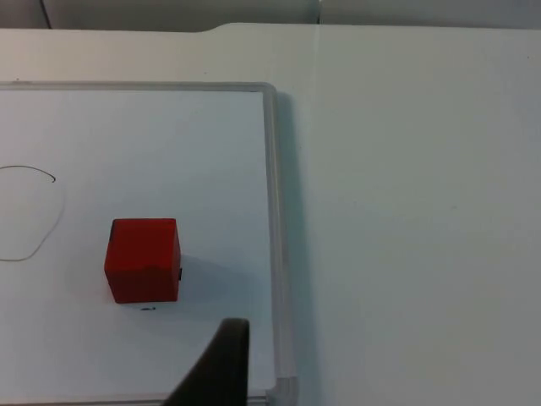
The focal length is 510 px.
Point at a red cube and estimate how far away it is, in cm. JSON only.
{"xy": [142, 260], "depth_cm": 38.6}
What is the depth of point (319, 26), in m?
0.73
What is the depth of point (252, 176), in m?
0.52
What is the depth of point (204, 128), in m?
0.57
